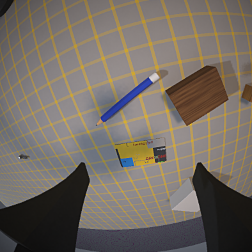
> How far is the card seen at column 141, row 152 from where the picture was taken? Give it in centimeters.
The depth is 23.6 cm.
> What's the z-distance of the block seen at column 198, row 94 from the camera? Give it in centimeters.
Close to 15.4 cm.
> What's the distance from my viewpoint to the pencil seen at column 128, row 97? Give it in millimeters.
Estimated at 184 mm.
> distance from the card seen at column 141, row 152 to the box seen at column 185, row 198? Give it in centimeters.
That's roughly 14.1 cm.
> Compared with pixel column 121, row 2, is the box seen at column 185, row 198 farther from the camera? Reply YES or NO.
YES
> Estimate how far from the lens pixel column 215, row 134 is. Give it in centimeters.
Approximately 20.8 cm.
